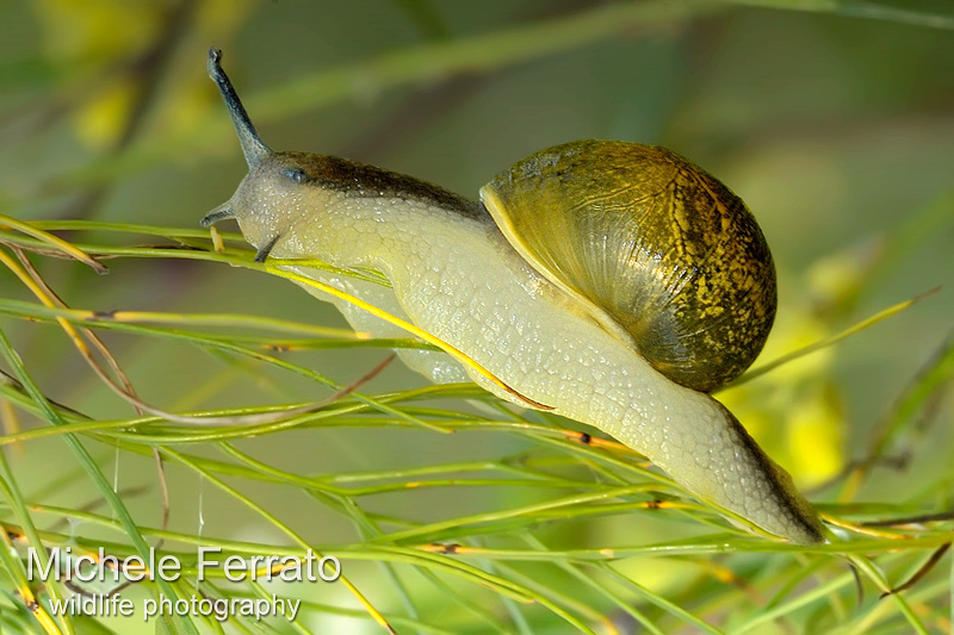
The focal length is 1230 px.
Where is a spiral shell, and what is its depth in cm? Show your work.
Location: (645, 251)
Edges: (516, 163), (764, 337)
Span in the image = sqrt((764 - 516)^2 + (337 - 163)^2) = 303 px
Real span: about 2.3 cm
Distance from the camera = focal length * real span / span in the image = 1230 * 2.3 / 303 = 9.3 cm
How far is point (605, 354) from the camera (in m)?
0.097
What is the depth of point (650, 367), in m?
0.097
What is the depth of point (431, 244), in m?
0.098
